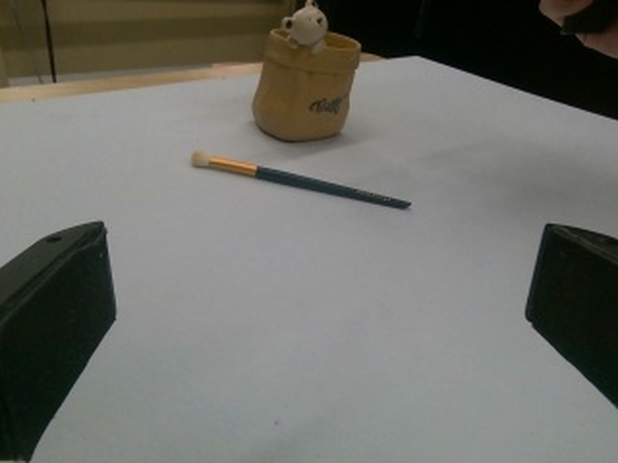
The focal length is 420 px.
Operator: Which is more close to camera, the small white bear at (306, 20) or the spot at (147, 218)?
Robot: The spot at (147, 218)
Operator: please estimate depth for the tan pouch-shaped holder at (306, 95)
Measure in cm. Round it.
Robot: 33 cm
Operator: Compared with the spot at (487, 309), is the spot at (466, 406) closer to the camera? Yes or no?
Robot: Yes
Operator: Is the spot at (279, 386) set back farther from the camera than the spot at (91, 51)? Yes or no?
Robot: No
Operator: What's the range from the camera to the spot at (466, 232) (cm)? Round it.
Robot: 29 cm
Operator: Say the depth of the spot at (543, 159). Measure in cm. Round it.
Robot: 42 cm
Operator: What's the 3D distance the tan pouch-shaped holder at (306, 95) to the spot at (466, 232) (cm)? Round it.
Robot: 16 cm
